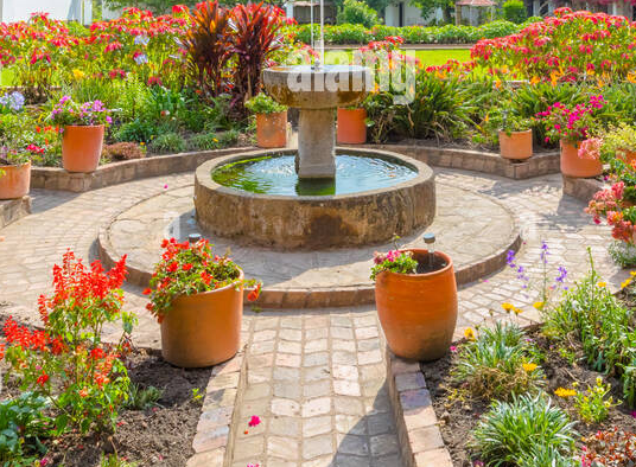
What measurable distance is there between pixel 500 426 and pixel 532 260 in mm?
2723

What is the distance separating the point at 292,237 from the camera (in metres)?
5.35

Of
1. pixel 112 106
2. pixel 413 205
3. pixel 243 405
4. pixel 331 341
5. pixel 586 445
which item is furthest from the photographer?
pixel 112 106

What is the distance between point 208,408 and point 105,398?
1.55ft

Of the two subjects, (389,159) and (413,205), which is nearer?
(413,205)

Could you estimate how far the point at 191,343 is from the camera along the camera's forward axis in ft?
11.4

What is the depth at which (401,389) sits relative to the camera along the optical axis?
3.22 metres

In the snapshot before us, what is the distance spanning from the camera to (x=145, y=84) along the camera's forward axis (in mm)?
9871

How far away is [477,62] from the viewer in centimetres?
1043

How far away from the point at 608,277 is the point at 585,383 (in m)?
1.75

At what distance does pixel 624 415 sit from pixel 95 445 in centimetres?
222

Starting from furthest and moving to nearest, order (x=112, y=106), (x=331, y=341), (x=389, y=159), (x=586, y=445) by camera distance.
(x=112, y=106)
(x=389, y=159)
(x=331, y=341)
(x=586, y=445)

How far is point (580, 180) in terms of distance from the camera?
23.6ft

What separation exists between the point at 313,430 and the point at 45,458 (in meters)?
1.15

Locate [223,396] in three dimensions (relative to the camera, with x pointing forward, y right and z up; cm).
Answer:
(320, -43, -72)

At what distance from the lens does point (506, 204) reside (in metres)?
6.83

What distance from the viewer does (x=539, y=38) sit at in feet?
30.3

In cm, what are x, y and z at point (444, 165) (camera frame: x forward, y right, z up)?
(873, 174, 97)

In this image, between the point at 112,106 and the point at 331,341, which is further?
the point at 112,106

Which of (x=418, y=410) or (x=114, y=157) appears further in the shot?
(x=114, y=157)

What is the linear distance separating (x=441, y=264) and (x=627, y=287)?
4.53 ft

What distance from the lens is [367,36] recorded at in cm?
2957

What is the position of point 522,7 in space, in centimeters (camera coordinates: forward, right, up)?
(3065, 1032, 1139)
